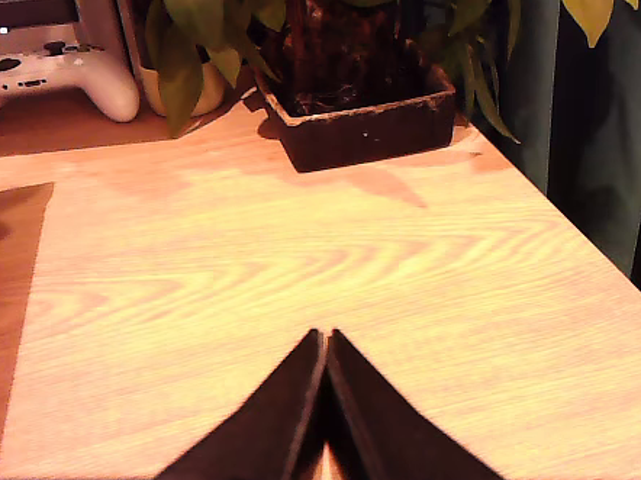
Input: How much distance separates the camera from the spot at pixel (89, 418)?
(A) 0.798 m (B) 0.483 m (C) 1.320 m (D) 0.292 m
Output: (D) 0.292 m
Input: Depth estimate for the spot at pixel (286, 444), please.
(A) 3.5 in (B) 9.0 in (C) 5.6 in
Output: (A) 3.5 in
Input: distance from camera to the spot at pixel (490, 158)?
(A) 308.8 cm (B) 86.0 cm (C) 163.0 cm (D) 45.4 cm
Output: (D) 45.4 cm
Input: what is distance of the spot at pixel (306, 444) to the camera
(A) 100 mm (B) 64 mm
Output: (A) 100 mm
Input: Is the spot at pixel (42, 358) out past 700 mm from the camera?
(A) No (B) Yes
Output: (A) No
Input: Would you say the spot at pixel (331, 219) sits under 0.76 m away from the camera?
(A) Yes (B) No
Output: (A) Yes
